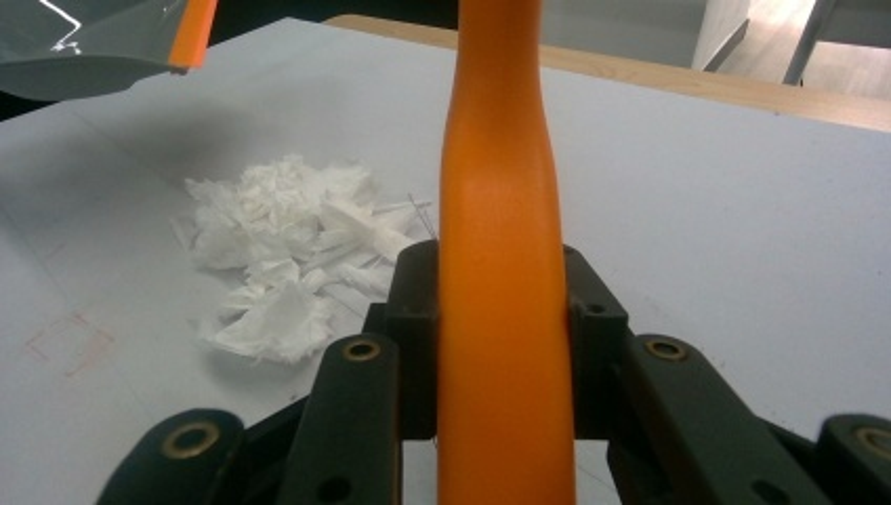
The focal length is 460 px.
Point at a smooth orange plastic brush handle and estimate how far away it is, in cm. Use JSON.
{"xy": [505, 384], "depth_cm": 7.5}
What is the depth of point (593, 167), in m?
0.29
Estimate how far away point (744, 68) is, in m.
1.66
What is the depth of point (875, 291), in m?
0.20
